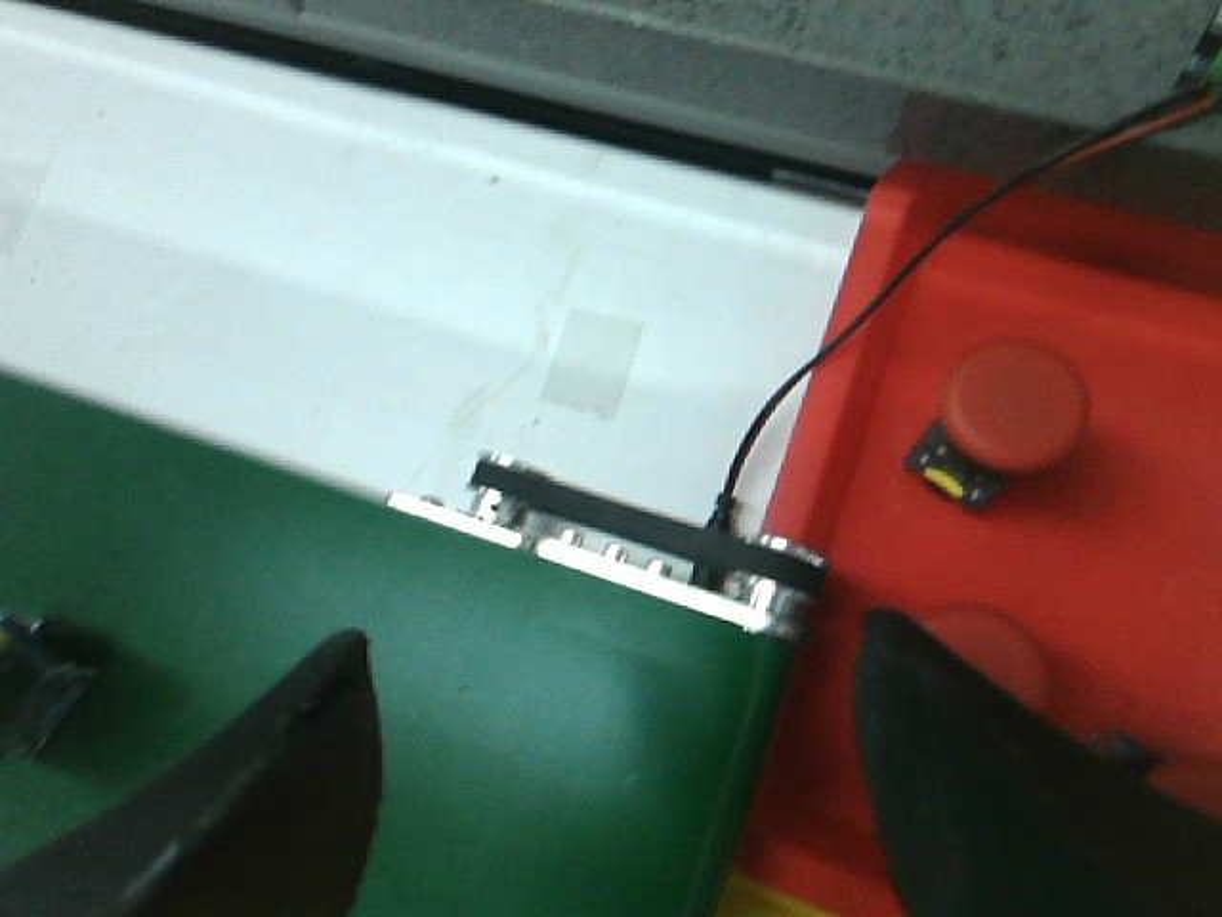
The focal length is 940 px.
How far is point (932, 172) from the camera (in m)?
0.317
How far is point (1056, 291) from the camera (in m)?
0.335
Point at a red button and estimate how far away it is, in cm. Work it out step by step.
Position in the image: (1016, 405)
Edges: (1014, 341), (1014, 470)
Apparent span = 470 - 341 = 129 px
True span ≈ 3.6 cm
Depth = focal length × true span / apparent span = 940 × 3.6 / 129 = 26.2 cm
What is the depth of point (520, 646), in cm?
26.6
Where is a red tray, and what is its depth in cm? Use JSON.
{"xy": [1096, 553], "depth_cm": 31.2}
